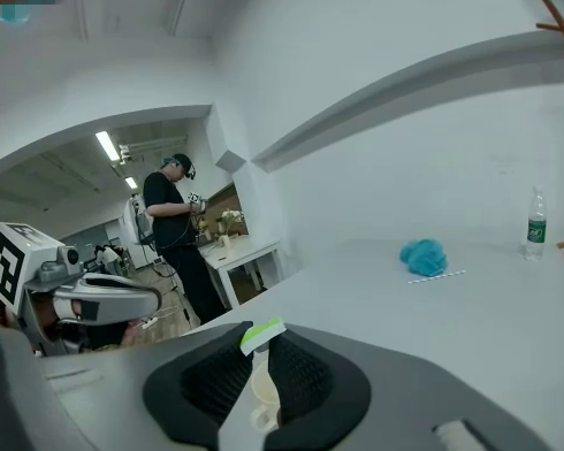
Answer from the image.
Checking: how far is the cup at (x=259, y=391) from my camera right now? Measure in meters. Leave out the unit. 0.18
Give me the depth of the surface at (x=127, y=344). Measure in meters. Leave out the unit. 1.21
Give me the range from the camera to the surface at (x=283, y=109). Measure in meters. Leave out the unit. 1.02
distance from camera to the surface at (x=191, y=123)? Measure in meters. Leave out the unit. 2.50
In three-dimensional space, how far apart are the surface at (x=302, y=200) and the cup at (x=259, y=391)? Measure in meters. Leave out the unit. 1.24
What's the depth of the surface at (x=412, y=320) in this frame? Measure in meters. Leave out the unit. 0.31
